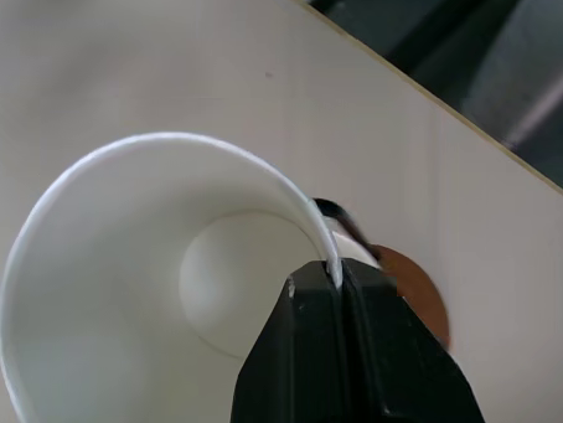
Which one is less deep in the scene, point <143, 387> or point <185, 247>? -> point <143, 387>
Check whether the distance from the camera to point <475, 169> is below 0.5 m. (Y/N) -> Y
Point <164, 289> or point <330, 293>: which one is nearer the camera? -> point <330, 293>
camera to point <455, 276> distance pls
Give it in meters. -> 0.276
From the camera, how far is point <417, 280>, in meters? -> 0.277
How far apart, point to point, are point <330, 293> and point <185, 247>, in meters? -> 0.084
